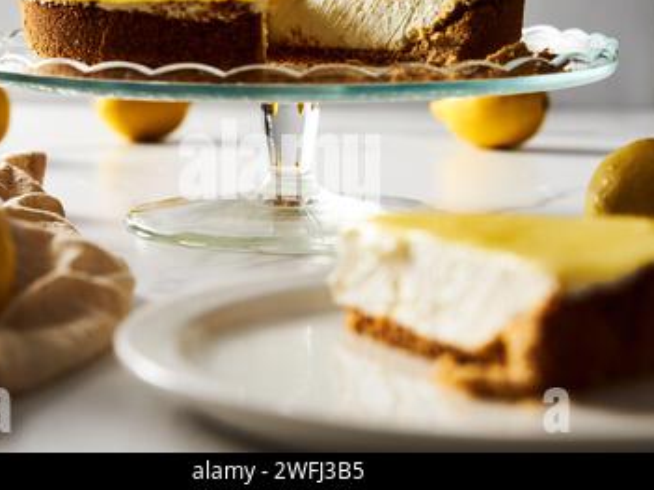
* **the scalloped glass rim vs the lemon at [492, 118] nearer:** the scalloped glass rim
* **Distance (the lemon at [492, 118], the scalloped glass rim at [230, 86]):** 36.5 cm
